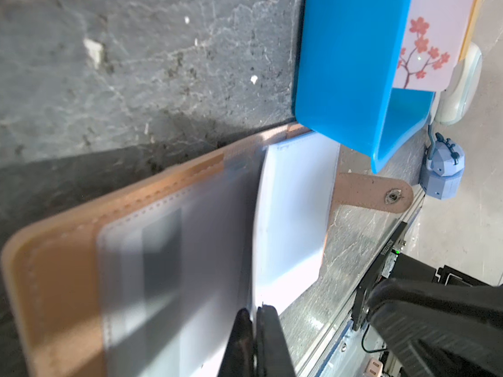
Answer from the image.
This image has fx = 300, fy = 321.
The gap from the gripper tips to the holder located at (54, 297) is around 0.06 meters.
